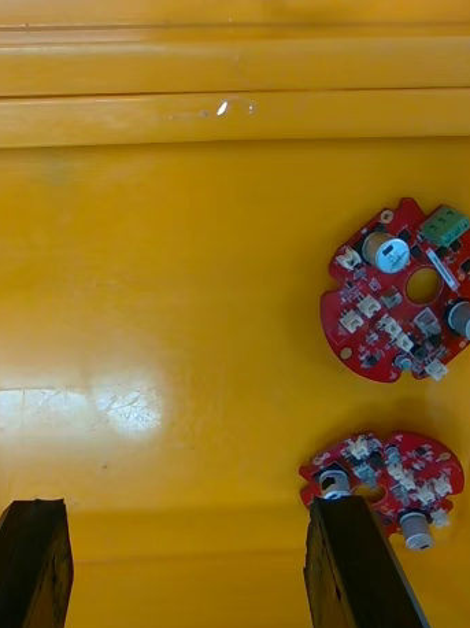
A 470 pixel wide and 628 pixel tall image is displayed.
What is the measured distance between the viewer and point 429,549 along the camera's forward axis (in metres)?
0.367

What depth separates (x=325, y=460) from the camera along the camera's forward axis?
0.317 meters

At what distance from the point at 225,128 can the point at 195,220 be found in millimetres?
82

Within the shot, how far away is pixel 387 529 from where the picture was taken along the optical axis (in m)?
0.344

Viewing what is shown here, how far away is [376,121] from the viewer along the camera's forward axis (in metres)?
0.172

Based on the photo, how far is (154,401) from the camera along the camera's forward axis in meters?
0.293

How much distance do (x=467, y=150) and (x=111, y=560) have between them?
0.308 meters

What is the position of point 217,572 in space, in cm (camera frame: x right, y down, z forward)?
(-1.2, 15.7, 34.4)

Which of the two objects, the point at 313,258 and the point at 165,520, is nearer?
the point at 313,258

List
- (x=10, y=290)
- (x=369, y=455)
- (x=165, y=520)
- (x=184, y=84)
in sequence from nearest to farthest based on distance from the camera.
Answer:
(x=184, y=84) < (x=10, y=290) < (x=369, y=455) < (x=165, y=520)

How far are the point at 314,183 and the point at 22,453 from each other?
0.703 feet

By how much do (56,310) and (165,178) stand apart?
0.085 meters

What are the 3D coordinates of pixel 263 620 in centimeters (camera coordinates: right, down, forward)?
(1.6, 17.3, 32.3)

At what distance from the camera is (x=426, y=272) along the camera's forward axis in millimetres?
269

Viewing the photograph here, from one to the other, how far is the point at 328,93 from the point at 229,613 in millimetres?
290

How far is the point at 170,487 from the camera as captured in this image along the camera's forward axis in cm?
32.4

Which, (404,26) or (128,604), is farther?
(128,604)

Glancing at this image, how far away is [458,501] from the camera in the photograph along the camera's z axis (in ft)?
1.165

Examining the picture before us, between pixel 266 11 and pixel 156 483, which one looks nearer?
pixel 266 11

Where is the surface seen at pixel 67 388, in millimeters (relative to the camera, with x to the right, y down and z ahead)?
(-88, 39, 283)

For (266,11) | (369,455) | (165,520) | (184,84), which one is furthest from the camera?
(165,520)

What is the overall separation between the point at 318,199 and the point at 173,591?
0.246 m

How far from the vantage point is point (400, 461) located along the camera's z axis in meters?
0.316
